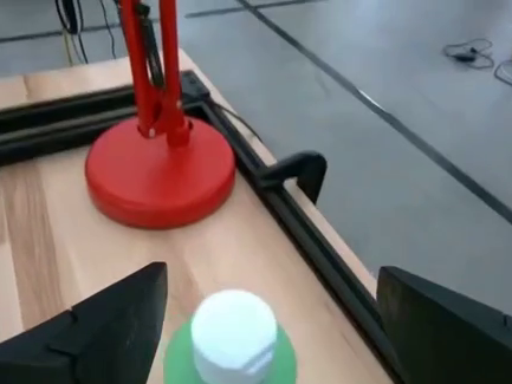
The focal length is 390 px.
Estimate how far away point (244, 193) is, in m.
0.390
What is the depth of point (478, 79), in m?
2.444
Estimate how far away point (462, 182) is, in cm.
177.0
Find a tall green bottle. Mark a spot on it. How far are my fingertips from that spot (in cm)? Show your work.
Where the fingertips would meet: at (276, 280), depth ~ 10.9 cm
Tall green bottle: at (229, 353), depth ~ 11.7 cm
Forward = object depth - fingertip depth = 11.7 - 10.9 = 0.8 cm
Right of the fingertips ~ -1.3 cm
Down from the fingertips ~ 2.4 cm
Distance = sqrt(forward**2 + right**2 + down**2) = sqrt(0.8**2 + (-1.3)**2 + 2.4**2) = 2.8 cm
